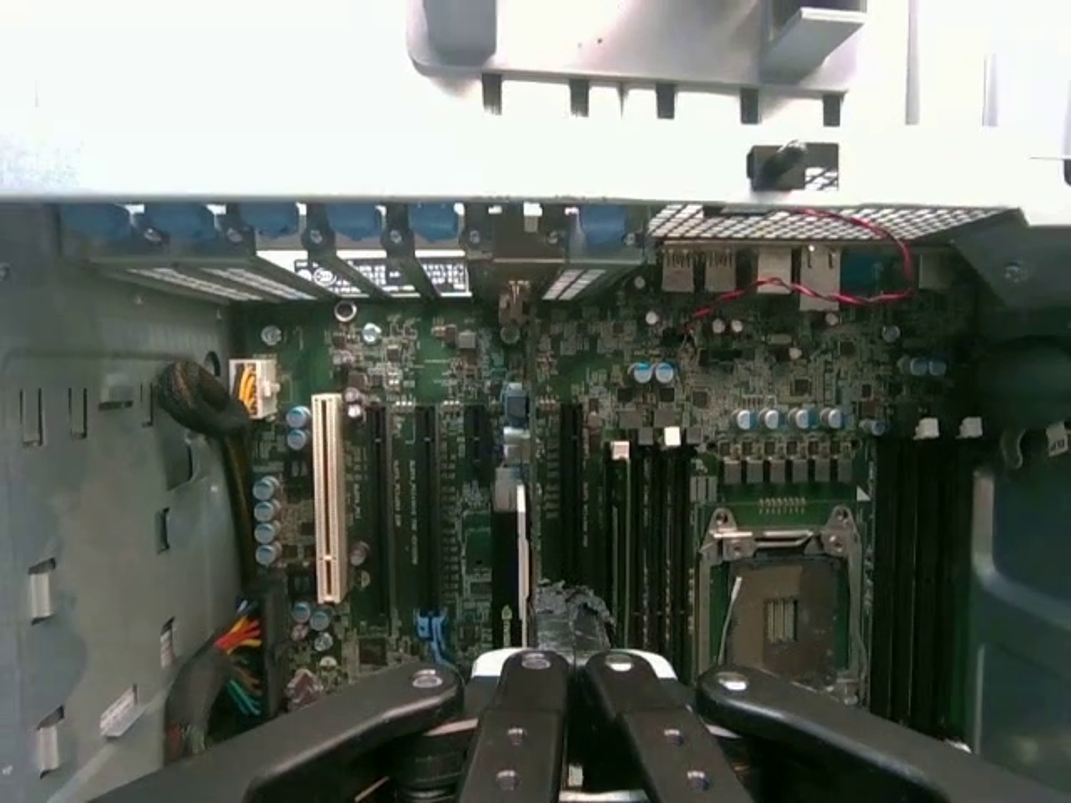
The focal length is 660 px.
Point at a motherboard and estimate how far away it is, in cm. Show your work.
Position in the image: (653, 452)
Opposite edges: (253, 470), (876, 484)
Apparent size = √((876 − 253)² + (484 − 470)²) = 623 px
Real size ≈ 27.5 cm
Distance = focal length × real size ÷ apparent size = 660 × 27.5 ÷ 623 = 29.1 cm
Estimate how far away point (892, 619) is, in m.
0.300
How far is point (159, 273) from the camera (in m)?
0.187
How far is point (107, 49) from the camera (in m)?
0.280
